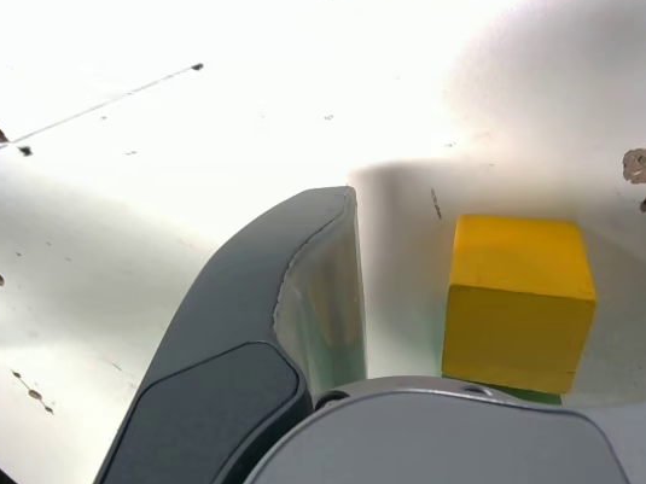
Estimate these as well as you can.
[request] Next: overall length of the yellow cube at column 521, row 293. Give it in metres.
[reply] Based on the photo, the length of the yellow cube at column 521, row 293 is estimated at 0.054 metres.
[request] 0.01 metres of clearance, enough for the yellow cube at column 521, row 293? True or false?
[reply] False.
